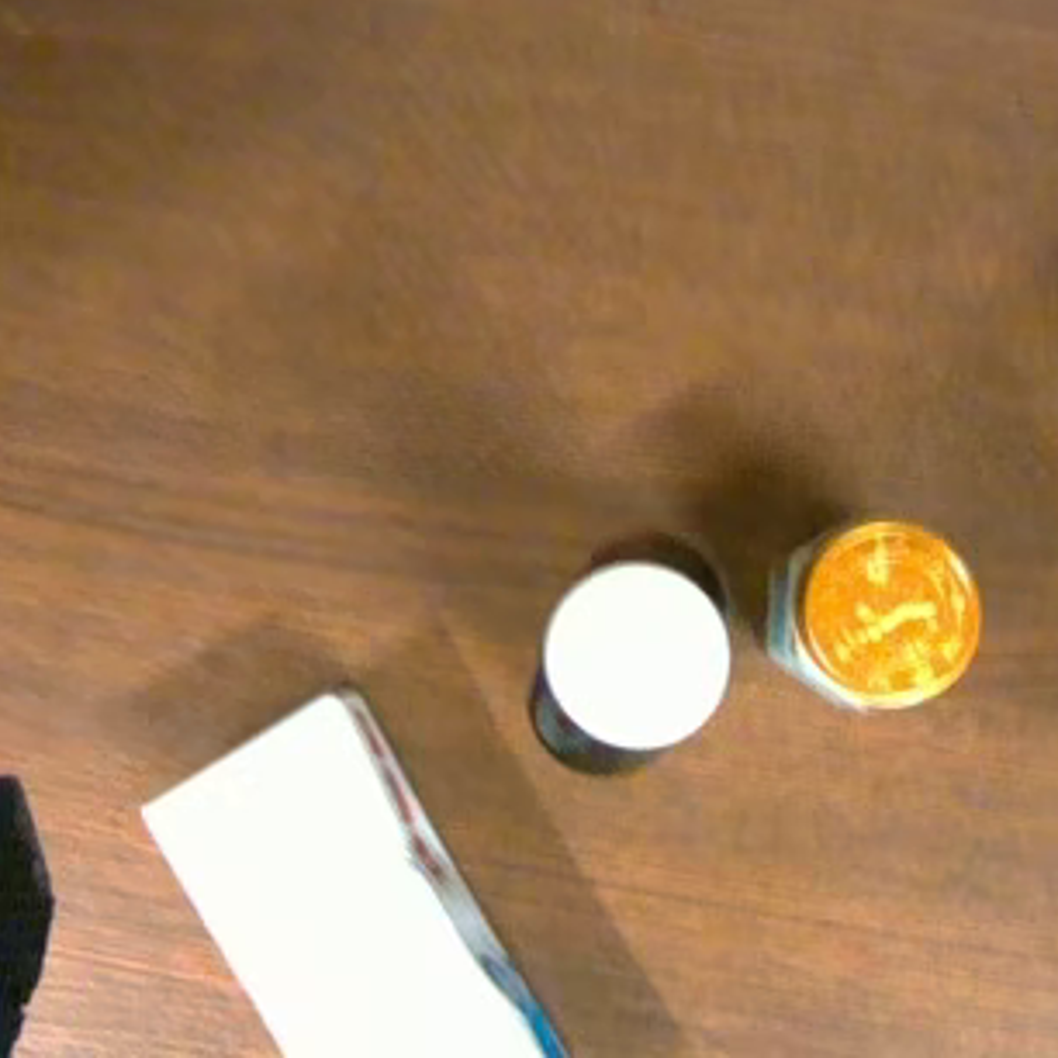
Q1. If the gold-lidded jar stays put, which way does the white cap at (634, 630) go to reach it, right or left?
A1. Right.

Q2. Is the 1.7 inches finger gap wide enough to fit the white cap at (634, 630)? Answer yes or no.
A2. Yes.

